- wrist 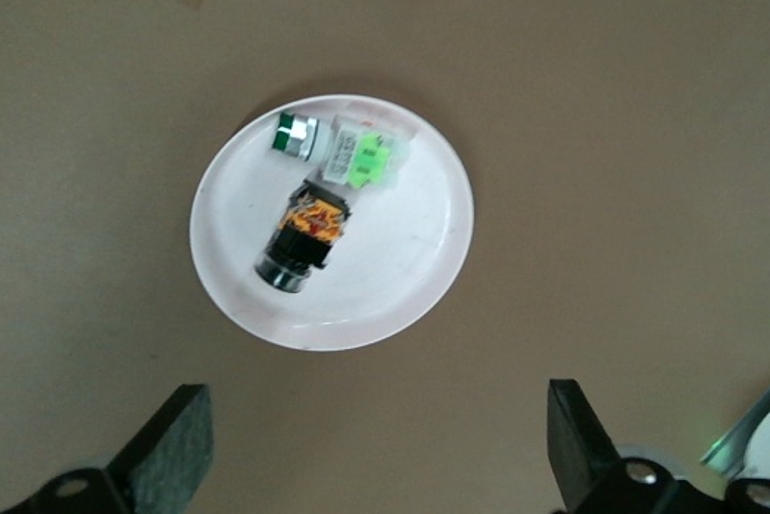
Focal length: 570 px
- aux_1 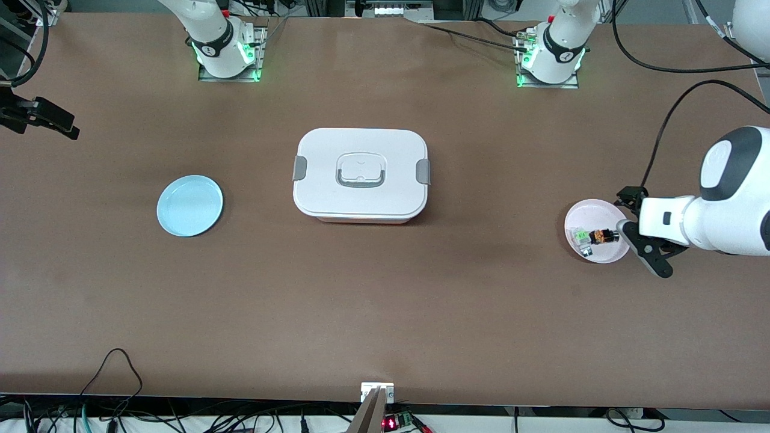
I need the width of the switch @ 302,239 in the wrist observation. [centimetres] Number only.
3.6
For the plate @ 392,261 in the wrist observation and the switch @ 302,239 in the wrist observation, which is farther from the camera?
plate
